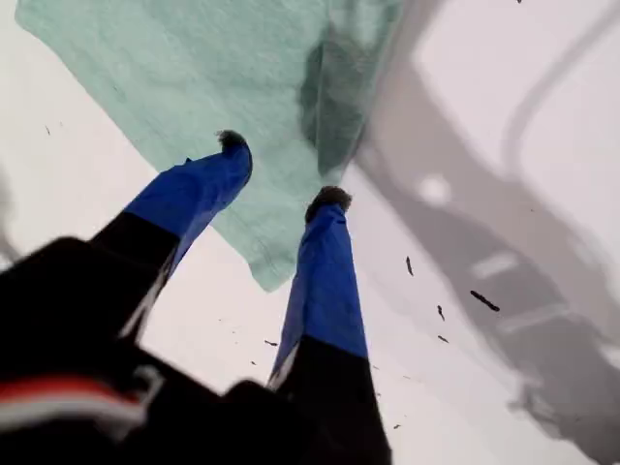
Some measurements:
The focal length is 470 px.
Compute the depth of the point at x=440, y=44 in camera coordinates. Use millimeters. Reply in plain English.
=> Depth: 199 millimeters.
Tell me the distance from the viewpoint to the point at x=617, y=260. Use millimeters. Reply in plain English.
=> Looks like 200 millimeters.
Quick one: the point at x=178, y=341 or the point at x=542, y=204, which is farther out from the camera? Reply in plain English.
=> the point at x=178, y=341
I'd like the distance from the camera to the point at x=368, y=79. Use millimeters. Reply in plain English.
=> I'd say 212 millimeters.
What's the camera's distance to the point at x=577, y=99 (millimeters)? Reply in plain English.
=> 183 millimeters or so.
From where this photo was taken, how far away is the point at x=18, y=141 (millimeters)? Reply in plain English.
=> Around 398 millimeters.
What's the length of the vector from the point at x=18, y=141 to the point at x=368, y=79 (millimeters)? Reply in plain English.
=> About 325 millimeters apart.
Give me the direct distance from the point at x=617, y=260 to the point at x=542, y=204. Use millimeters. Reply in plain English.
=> Close to 37 millimeters.
